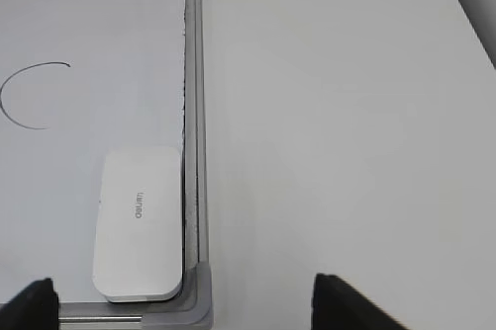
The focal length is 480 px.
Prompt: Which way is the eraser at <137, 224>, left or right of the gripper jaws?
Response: Left.

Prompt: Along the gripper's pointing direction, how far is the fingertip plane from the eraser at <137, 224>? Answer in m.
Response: 0.219 metres.

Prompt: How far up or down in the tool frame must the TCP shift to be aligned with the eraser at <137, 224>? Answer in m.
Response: 0.085 metres down.

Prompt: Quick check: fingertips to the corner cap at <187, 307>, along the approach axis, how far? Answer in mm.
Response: 176 millimetres.

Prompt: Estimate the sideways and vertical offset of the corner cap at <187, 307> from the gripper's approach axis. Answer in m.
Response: 0.006 metres right, 0.128 metres down.

